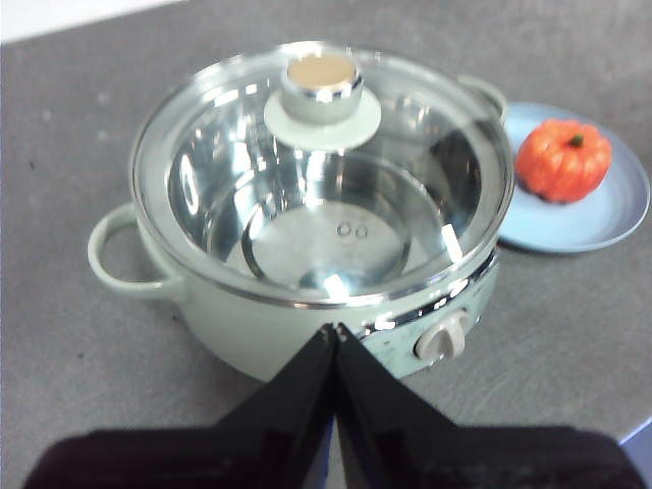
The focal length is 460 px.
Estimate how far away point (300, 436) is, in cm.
7.9
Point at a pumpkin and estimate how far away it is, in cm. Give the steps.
Position in the image: (564, 155)
Edges: (544, 197), (581, 124)
Apparent span = √((581 − 544)² + (197 − 124)²) = 82 px
Real span ≈ 7.6 cm
Depth = focal length × real span / apparent span = 460 × 7.6 / 82 = 42.6 cm
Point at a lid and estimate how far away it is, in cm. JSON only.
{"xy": [266, 203], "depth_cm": 39.1}
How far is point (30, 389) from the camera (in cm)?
34.6
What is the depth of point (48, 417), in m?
0.33
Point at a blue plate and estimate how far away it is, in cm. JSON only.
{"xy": [594, 223], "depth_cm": 43.4}
